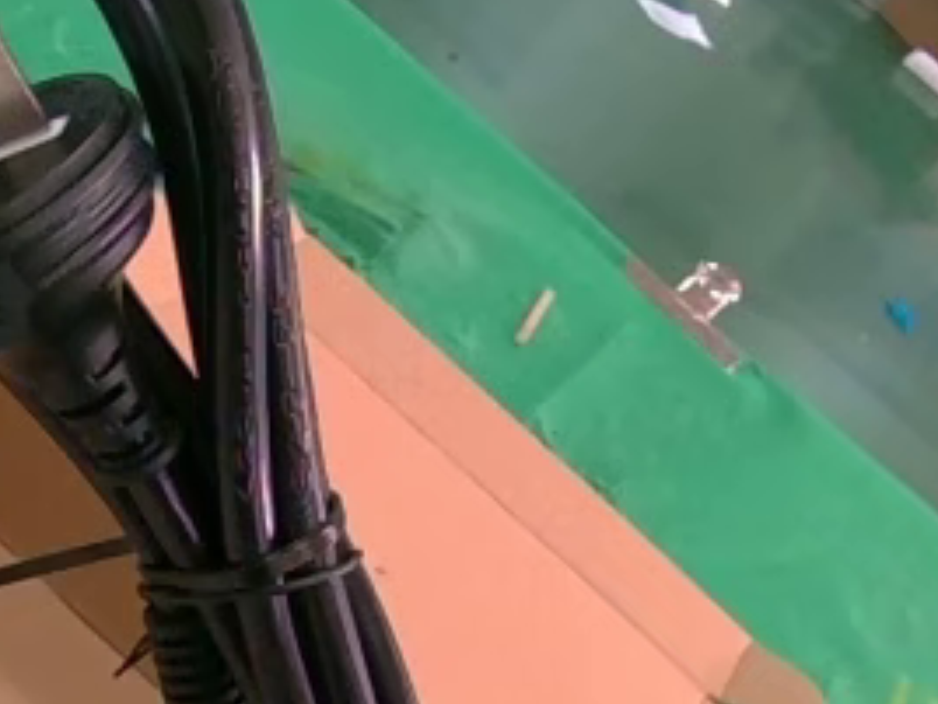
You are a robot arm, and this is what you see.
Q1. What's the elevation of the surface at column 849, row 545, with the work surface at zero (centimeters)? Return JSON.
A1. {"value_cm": 0.0}

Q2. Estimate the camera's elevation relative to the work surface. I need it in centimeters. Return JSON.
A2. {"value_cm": 30.1}

